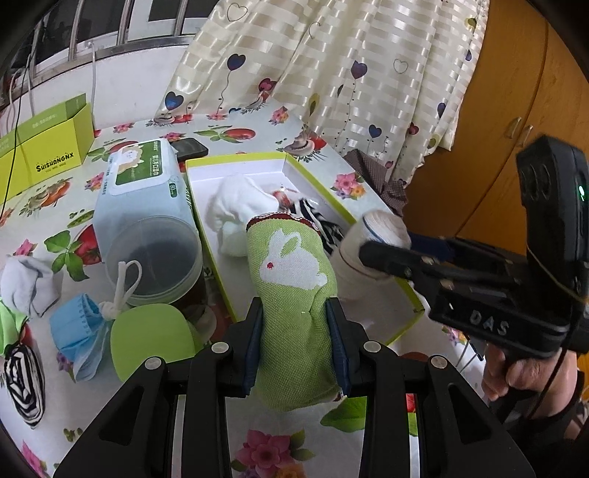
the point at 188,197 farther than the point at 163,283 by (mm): 81
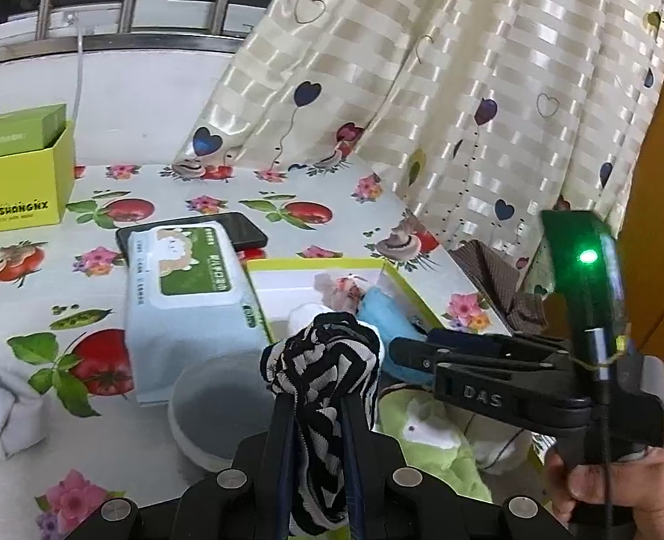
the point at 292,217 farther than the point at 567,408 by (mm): 379
